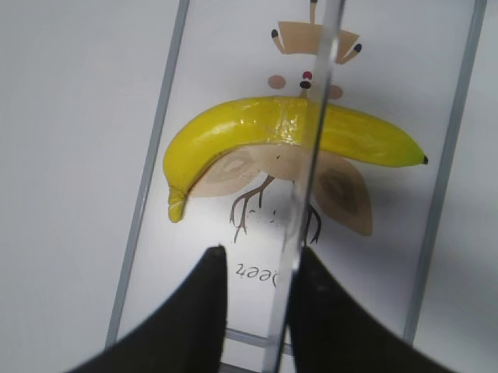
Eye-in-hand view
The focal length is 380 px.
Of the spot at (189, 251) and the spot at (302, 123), the spot at (189, 251) is lower.
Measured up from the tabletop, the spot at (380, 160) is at 0.03 m.
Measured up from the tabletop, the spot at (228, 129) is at 0.04 m.
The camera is 0.29 m above the tabletop.
